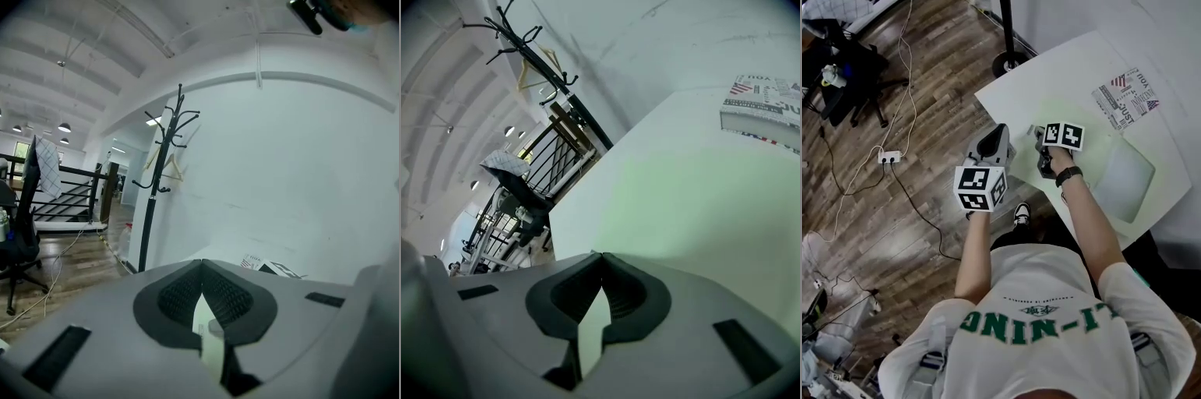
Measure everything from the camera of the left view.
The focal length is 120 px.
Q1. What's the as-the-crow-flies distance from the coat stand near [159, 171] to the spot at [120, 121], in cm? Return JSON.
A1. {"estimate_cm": 248.4}

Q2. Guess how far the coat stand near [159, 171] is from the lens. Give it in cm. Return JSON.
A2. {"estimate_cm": 71.8}

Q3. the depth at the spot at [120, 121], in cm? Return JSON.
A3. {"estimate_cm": 200.7}

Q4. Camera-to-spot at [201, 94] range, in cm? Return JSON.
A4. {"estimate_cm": 93.5}

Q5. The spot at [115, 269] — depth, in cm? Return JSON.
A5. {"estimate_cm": 109.8}

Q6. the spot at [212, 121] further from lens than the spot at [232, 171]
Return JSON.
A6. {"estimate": true}

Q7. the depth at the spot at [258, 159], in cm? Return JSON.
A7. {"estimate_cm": 65.0}

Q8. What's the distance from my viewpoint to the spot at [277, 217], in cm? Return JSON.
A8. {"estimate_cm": 57.2}

